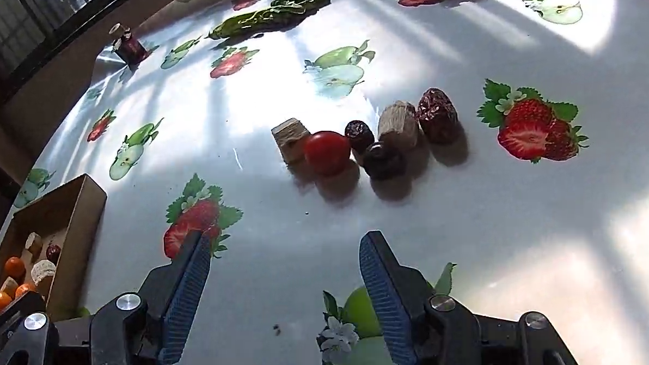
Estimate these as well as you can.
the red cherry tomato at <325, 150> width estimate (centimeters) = 3.1
